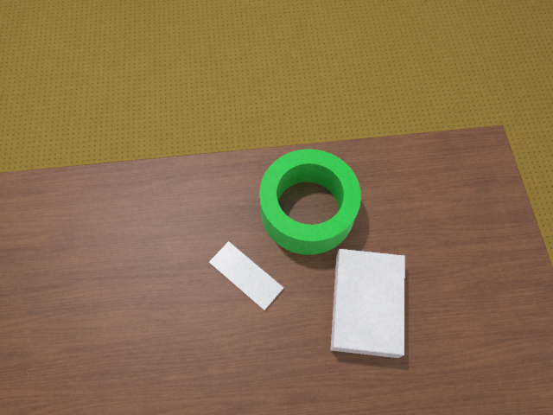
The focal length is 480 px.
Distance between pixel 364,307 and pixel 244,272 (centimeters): 13.9 centimeters
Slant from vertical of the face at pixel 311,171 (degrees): 0°
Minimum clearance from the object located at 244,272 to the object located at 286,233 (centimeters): 3.6 centimeters
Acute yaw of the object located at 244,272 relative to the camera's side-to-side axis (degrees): 41°
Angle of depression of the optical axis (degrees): 67°
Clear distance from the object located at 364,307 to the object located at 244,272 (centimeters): 5.7 centimeters
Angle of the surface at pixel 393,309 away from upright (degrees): 90°
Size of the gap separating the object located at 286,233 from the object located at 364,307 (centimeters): 1.0 centimeters
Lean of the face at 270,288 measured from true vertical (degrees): 90°
